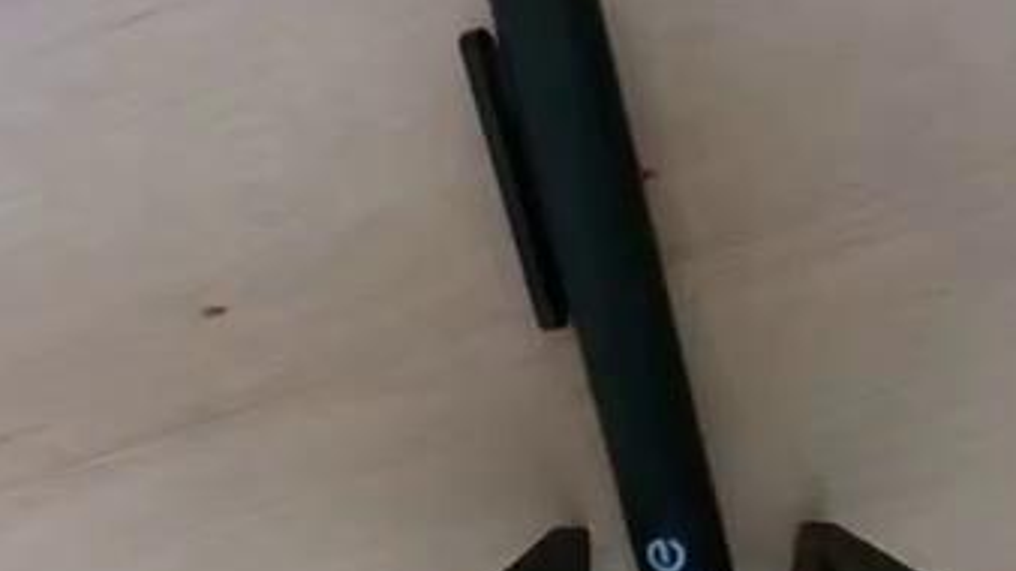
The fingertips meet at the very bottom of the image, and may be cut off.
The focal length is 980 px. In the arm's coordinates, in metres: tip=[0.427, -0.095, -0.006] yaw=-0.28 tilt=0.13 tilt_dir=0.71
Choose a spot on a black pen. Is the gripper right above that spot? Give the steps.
Black pen: pixel (617, 362)
Spot straight below the gripper: (670, 565)
Gap right in the image ~ -0.007 m
Gap up in the image ~ 0.025 m
Image right, in the arm's axes = (cos(yaw), sin(yaw)) = (cos(-0.28), sin(-0.28)) = (0.961, -0.276)
Image up, in the arm's axes = (-sin(yaw), cos(yaw)) = (0.276, 0.961)
Move = gap right * image right + gap up * image up = -0.007 * (0.961, -0.276) + 0.025 * (0.276, 0.961) = (0.000, 0.026) m
Target = tip + move = (0.427, -0.095) + (0.000, 0.026) = (0.427, -0.069) m
Distance to move = sqrt(0.000**2 + 0.026**2) = 0.026 m
Lined up (within 0.02 m)? 0.026 >= 0.02, so no
